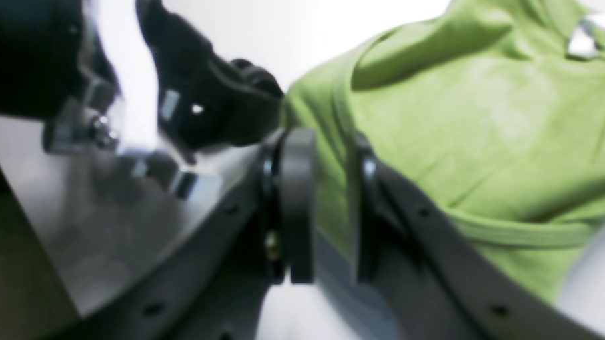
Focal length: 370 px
is point (333, 282) more distant from the lens than point (221, 0)
no
which is nearer, point (191, 6) or point (16, 244)
point (191, 6)
Can you tell how far point (113, 203) is from the camera?
about 231 mm
Taking 400 mm as the threshold, is point (314, 17) beyond it from the camera?
no
Please report the distance between the lens and point (143, 293).
about 62 mm
Roughly how far is point (113, 203) from point (314, 17) in the actual scene?
about 173 mm
